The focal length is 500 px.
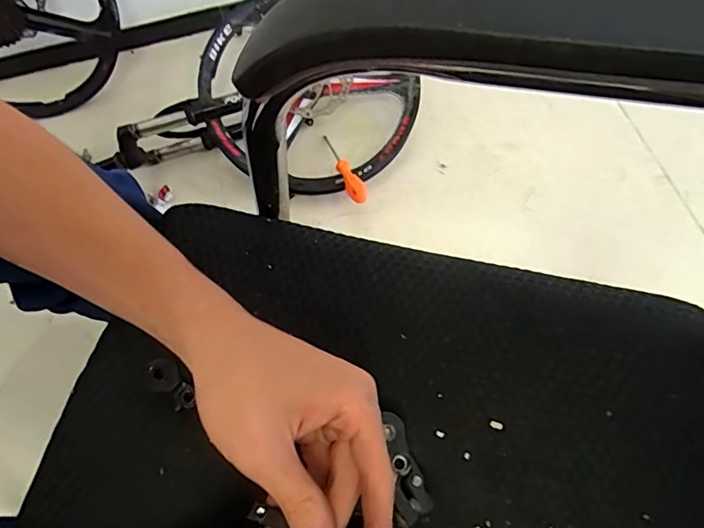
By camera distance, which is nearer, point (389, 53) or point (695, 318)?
point (389, 53)

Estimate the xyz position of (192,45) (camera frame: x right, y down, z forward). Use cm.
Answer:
(-34.9, -47.6, 109.3)

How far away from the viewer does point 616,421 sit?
33.2cm

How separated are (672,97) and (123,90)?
115.1cm

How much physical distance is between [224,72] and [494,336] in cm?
96.6

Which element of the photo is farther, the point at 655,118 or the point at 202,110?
the point at 655,118

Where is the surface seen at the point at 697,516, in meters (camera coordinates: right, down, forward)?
(0.212, 0.155, 0.307)

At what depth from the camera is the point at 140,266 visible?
26.7 cm

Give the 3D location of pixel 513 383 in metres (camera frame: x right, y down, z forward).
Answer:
(0.110, 0.081, 0.340)

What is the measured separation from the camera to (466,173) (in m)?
0.958

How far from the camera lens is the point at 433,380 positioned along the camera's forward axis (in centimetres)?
34.4

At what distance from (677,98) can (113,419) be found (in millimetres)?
375

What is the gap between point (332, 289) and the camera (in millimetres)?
371

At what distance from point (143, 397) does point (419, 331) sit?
0.642 ft

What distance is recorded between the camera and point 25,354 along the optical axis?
0.853m

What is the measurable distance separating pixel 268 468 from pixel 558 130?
3.115 ft

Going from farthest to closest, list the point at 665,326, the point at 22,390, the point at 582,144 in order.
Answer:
the point at 582,144
the point at 22,390
the point at 665,326

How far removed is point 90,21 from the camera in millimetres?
919

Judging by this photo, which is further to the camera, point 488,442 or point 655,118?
point 655,118

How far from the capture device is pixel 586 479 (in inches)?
12.57

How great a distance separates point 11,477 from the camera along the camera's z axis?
2.553 feet

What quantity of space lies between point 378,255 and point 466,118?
708 mm

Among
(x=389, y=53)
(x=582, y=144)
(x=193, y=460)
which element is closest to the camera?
(x=389, y=53)
